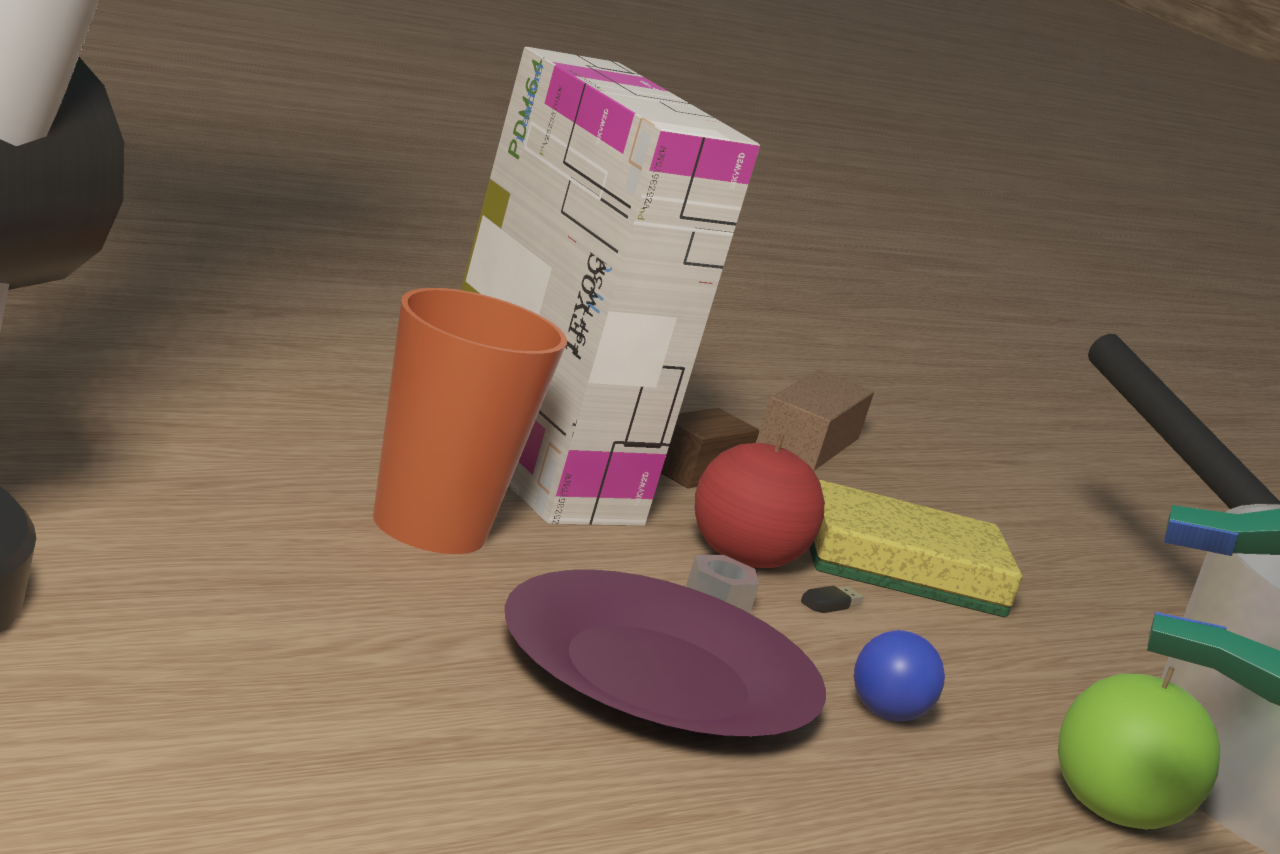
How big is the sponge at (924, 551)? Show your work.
Actual span ≈ 11.5 cm
Opposite edges: (821, 526), (1022, 576)
Span in the image = √((1022 - 821)² + (576 - 526)²) = 207 px
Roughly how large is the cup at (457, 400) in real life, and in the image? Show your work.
Actual span ≈ 13.2 cm
Opposite edges: (409, 544), (492, 297)
Span in the image = √((492 - 409)² + (544 - 297)²) = 261 px
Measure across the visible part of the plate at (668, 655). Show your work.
Actual span ≈ 15.2 cm
Opposite edges: (505, 606), (824, 702)
Span in the image = √((824 - 505)² + (702 - 606)²) = 333 px
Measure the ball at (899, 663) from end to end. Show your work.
Actual span ≈ 4.2 cm
Opposite edges: (899, 630), (899, 721)
Span in the image = 721 - 630 = 91 px
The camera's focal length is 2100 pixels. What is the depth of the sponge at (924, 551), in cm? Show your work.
Distance from the camera = focal length · actual span / span in the image = 2100 · 11.5 / 207 = 116.7 cm
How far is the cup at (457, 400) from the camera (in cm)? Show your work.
Distance from the camera = focal length · actual span / span in the image = 2100 · 13.2 / 261 = 106.2 cm
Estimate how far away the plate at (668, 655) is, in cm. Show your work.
Distance from the camera = focal length · actual span / span in the image = 2100 · 15.2 / 333 = 95.9 cm
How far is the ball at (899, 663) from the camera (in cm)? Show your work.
Distance from the camera = focal length · actual span / span in the image = 2100 · 4.2 / 91 = 96.9 cm
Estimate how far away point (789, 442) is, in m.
1.301
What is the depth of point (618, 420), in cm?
109.7
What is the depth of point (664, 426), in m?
1.115
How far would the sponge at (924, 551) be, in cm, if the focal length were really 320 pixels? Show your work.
Distance from the camera = focal length · actual span / span in the image = 320 · 11.5 / 207 = 17.8 cm
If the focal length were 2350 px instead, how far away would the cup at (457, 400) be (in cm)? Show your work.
Distance from the camera = focal length · actual span / span in the image = 2350 · 13.2 / 261 = 118.9 cm
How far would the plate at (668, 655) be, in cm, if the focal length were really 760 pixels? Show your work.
Distance from the camera = focal length · actual span / span in the image = 760 · 15.2 / 333 = 34.7 cm
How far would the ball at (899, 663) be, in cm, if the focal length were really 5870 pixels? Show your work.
Distance from the camera = focal length · actual span / span in the image = 5870 · 4.2 / 91 = 270.9 cm
